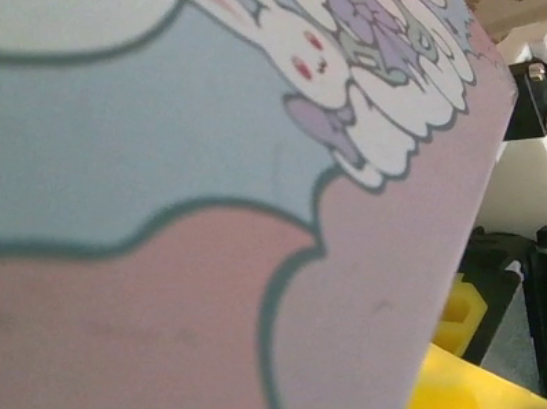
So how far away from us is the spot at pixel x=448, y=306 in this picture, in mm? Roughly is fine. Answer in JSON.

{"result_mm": 151}

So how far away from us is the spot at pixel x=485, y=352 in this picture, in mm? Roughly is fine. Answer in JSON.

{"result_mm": 133}

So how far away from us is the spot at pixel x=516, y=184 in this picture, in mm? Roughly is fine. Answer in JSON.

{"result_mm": 174}

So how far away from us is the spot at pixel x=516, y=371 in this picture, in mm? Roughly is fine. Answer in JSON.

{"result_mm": 146}

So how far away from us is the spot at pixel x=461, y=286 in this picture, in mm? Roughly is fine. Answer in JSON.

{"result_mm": 154}

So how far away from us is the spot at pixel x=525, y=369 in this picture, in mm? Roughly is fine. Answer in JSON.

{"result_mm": 151}

